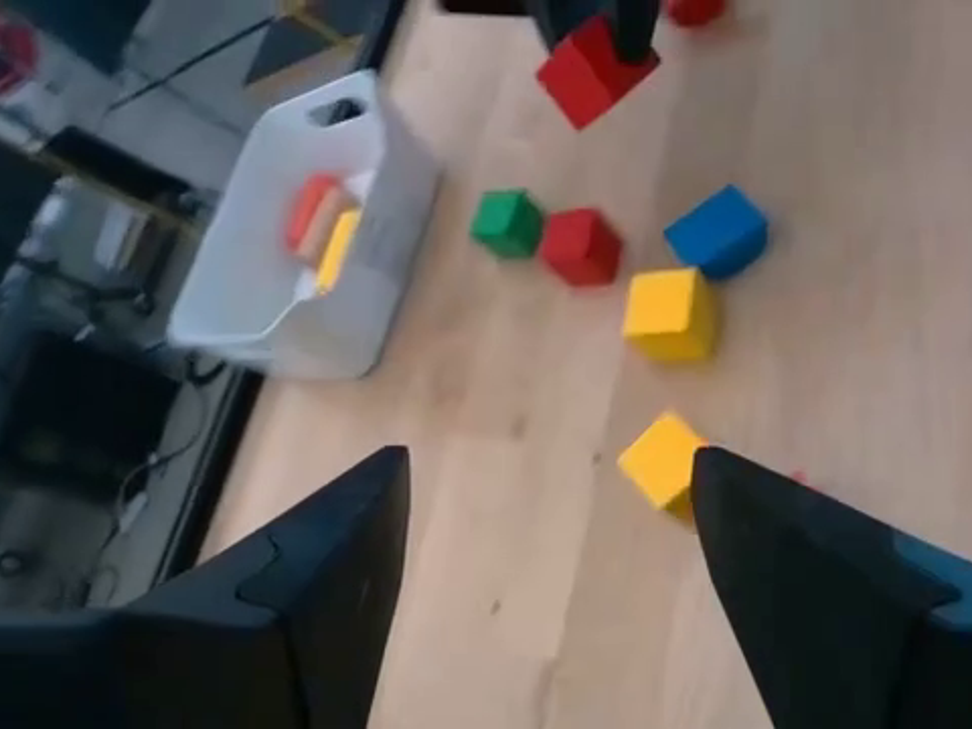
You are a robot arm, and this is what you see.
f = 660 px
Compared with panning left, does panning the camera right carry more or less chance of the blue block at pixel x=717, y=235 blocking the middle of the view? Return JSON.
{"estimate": "more"}
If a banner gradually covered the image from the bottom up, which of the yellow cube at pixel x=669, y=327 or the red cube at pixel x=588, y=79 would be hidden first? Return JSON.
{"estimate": "the yellow cube"}
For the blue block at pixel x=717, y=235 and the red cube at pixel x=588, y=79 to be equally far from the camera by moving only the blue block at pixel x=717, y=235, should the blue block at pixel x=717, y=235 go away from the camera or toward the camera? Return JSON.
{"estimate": "toward the camera"}
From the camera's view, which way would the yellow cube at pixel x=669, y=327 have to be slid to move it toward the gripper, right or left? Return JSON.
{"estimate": "left"}
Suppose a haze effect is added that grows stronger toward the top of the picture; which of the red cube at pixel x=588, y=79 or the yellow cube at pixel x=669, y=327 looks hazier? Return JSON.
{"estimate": "the red cube"}
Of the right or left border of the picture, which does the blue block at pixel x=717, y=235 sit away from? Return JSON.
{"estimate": "left"}
